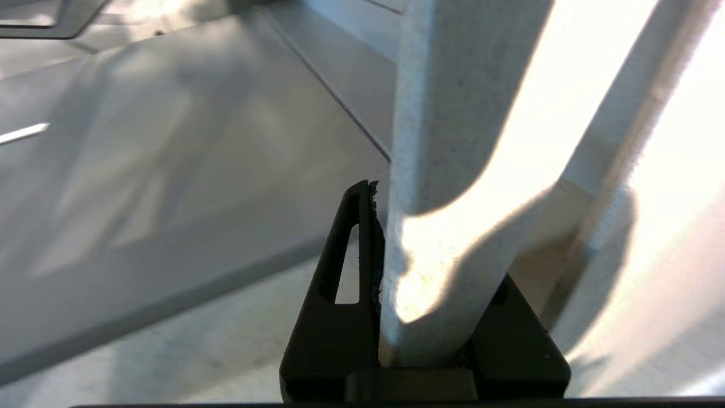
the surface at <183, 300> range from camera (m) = 0.213
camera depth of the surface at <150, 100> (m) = 0.459
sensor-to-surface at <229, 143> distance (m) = 0.340
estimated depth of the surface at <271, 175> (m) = 0.290
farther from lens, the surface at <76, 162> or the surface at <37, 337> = surface at <76, 162>
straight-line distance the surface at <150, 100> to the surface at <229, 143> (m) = 0.200
